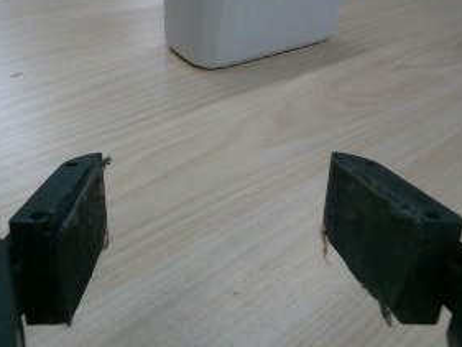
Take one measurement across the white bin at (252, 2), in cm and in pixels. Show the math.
True span ≈ 13.9 cm
Opposite edges: (165, 10), (336, 10)
Span in pixels = 336 - 165 = 171 px
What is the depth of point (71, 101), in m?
0.23
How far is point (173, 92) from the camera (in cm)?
23.9
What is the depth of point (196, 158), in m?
0.19
